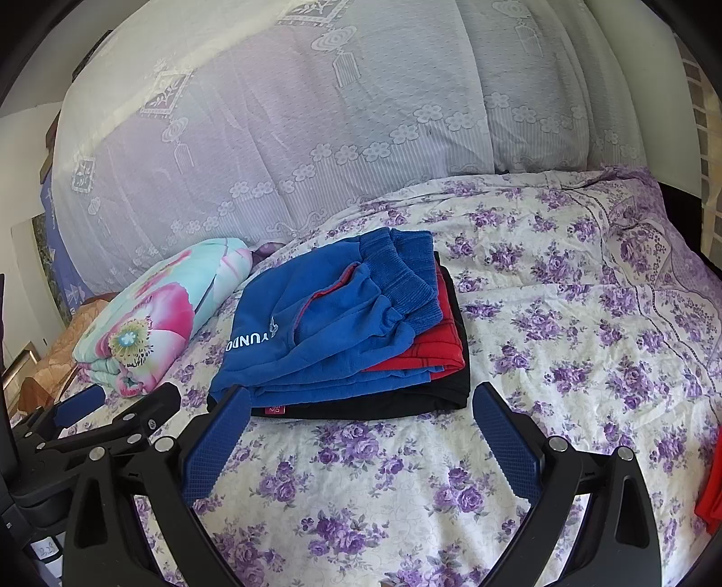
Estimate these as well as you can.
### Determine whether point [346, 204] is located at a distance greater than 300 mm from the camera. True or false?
true

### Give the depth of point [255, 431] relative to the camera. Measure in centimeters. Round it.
28

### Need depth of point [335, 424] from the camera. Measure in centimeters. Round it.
27

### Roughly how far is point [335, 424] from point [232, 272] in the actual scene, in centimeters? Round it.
45

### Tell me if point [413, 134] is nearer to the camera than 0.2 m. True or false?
false

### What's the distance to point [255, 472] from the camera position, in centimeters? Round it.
23

